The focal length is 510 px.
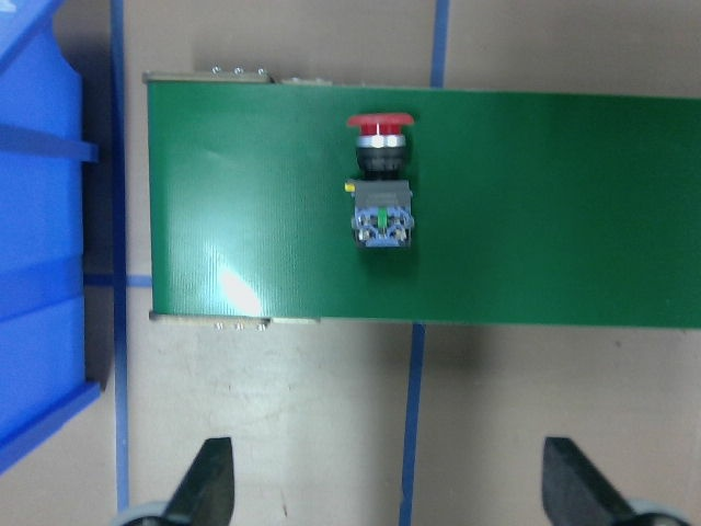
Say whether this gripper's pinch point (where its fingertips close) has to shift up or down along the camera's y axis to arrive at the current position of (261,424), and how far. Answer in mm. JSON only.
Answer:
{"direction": "down", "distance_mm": 75}

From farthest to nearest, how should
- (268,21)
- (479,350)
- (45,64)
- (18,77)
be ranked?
(479,350), (268,21), (45,64), (18,77)

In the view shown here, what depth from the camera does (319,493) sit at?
42.9 centimetres

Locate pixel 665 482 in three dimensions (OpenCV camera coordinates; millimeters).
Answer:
(263, 184, 426)

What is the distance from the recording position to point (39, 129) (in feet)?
1.059

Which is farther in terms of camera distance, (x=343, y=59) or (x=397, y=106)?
(x=343, y=59)

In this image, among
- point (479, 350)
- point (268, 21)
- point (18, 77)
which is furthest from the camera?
point (479, 350)

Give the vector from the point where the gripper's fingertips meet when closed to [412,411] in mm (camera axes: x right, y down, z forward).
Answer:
(36, 63, 258)

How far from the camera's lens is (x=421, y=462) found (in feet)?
1.394

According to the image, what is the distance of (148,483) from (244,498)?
8.2cm

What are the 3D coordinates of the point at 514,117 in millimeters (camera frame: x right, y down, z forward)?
(101, -93, 319)

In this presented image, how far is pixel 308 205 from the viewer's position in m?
0.328

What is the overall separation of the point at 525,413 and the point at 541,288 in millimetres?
137

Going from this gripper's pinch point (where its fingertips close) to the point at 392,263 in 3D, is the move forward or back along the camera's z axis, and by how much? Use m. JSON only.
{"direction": "forward", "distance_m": 0.172}

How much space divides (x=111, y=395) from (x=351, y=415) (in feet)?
0.651

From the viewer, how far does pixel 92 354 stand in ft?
1.355

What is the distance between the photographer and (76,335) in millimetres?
392

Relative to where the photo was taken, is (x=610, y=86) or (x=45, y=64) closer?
(x=45, y=64)

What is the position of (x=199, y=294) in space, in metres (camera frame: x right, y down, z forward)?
(-0.101, 0.019, 0.334)

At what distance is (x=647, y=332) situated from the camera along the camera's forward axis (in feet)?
1.338

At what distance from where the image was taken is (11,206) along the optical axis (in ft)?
0.992

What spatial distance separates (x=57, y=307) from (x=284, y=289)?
0.169 metres

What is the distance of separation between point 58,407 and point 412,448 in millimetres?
271

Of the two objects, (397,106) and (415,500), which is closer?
(397,106)

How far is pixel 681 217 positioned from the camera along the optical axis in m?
0.328

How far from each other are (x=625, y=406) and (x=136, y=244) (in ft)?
1.366

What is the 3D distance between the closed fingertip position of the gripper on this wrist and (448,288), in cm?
18.6
